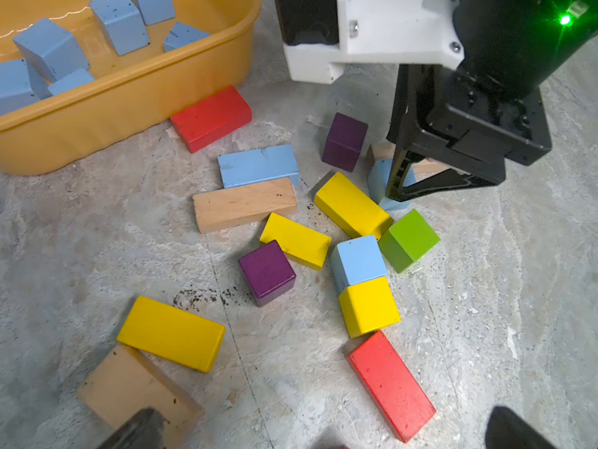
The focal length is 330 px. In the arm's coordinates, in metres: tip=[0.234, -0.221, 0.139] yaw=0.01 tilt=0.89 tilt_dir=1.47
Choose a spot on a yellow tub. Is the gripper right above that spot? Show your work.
Yellow tub: pixel (90, 137)
Where the gripper would land: (297, 399)
Gap right in the picture ~ -0.154 m
Gap up in the picture ~ 0.163 m
Picture right, in the arm's axes = (cos(yaw), sin(yaw)) = (cos(0.01), sin(0.01)) = (1.000, 0.010)
Picture up, in the arm's axes = (-sin(yaw), cos(yaw)) = (-0.010, 1.000)
Move = gap right * picture right + gap up * picture up = -0.154 * (1.000, 0.010) + 0.163 * (-0.010, 1.000) = (-0.156, 0.161) m
New position = tip + move = (0.234, -0.221) + (-0.156, 0.161) = (0.078, -0.060) m
Length of the move = sqrt((-0.156)**2 + 0.161**2) = 0.224 m
Lined up (within 0.02 m)? 0.224 >= 0.02, so no
